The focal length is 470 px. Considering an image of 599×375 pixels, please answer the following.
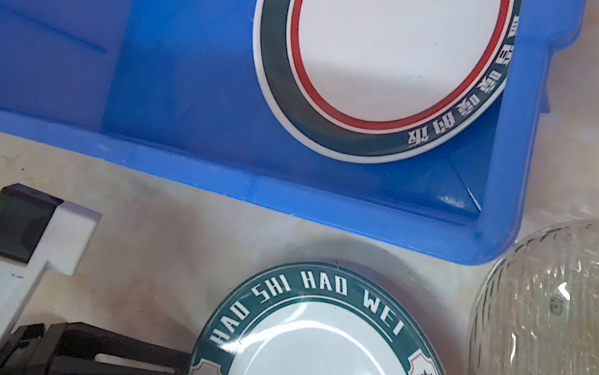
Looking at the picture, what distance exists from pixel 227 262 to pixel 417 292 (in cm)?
13.6

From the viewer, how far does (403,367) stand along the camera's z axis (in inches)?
9.81

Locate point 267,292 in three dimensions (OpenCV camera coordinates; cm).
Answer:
(-1.6, 6.0, 29.5)

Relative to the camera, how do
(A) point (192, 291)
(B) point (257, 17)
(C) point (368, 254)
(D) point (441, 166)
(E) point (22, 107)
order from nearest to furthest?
(D) point (441, 166) → (C) point (368, 254) → (B) point (257, 17) → (A) point (192, 291) → (E) point (22, 107)

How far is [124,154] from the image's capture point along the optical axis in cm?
24.7

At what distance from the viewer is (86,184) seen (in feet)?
1.384

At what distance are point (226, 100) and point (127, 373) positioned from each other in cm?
17.2

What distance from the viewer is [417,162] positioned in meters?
0.255

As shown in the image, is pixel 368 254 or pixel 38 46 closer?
pixel 368 254

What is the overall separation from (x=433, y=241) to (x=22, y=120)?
0.825 feet

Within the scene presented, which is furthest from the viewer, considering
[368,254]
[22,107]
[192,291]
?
[22,107]

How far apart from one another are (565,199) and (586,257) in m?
0.029

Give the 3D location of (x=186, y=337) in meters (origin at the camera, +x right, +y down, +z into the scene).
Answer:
(-0.073, 0.095, 0.343)

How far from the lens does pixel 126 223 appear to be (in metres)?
0.389

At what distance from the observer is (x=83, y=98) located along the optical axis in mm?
399

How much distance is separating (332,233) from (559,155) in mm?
138

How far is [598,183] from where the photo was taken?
20.8 centimetres

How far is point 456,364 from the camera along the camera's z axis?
23.8cm

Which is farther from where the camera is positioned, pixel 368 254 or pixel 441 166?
pixel 368 254

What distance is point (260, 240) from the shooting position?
318 mm

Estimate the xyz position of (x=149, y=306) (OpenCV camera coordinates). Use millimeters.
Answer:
(-103, 79, 365)

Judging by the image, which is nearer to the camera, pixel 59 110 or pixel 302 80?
pixel 302 80

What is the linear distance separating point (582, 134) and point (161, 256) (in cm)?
29.3
